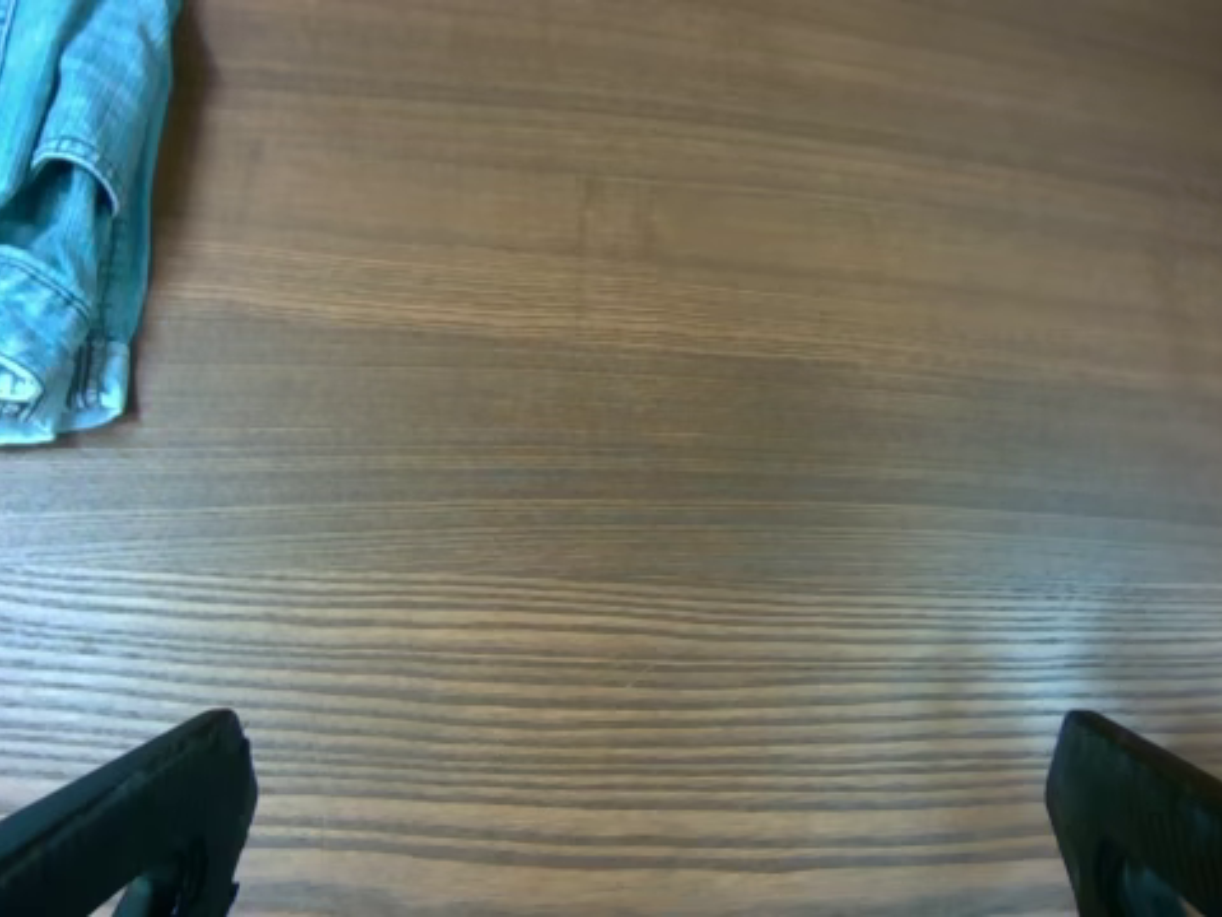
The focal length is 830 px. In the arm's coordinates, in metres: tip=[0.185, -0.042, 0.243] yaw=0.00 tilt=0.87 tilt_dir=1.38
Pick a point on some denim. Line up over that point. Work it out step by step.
Denim: at (3, 90)
Going straight down, the gripper lands at: (514, 784)
Gap right in the image: about -0.235 m
Gap up in the image: about 0.267 m
Image right, in the arm's axes = (cos(yaw), sin(yaw)) = (cos(0.00), sin(0.00)) = (1.000, 0.000)
Image up, in the arm's axes = (-sin(yaw), cos(yaw)) = (0.000, 1.000)
Move = gap right * image right + gap up * image up = -0.235 * (1.000, 0.000) + 0.267 * (0.000, 1.000) = (-0.235, 0.267) m
Goal = tip + move = (0.185, -0.042) + (-0.235, 0.267) = (-0.050, 0.225) m
Length of the move = sqrt((-0.235)^2 + 0.267^2) = 0.356 m
Lined up before the move (within 0.02 m)? 0.356 >= 0.02, so no
